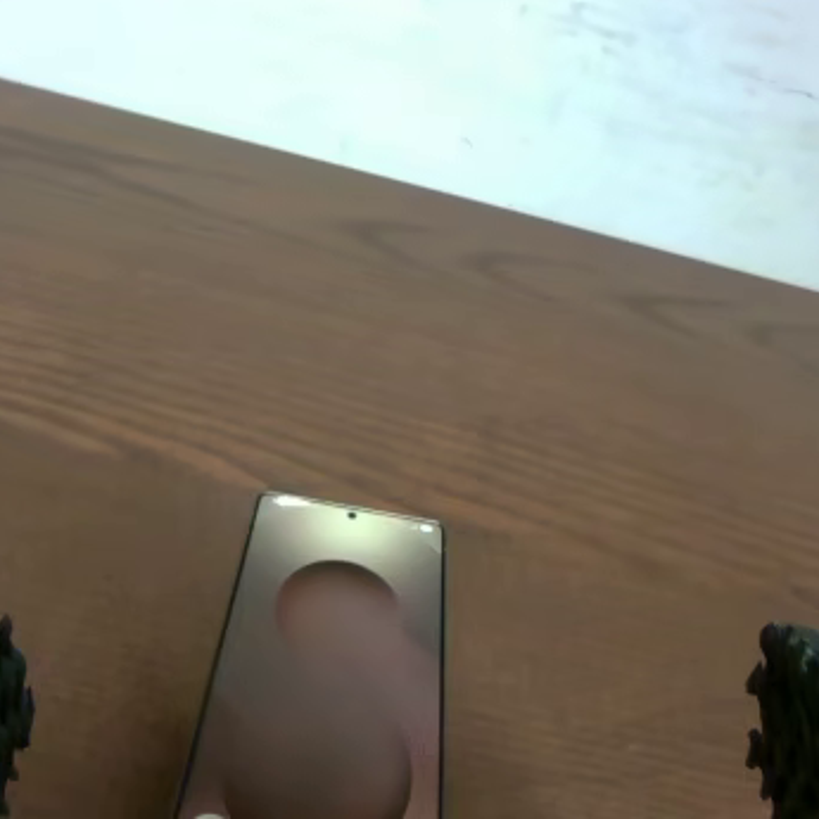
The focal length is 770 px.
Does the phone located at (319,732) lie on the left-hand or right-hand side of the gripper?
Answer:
I'd say left.
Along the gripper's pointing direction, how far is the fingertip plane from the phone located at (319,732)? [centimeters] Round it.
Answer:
The phone located at (319,732): 10 cm.
